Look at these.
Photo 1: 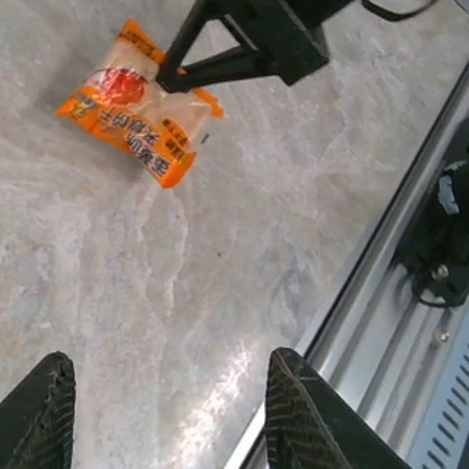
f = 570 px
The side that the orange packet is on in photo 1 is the left.
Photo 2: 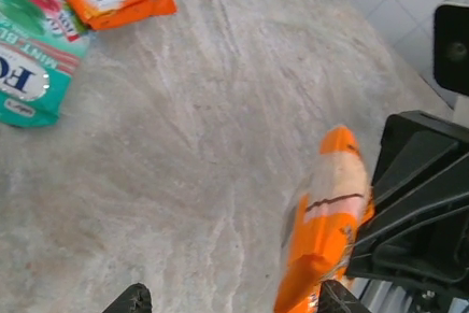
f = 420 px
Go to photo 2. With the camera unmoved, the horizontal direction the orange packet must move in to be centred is left.
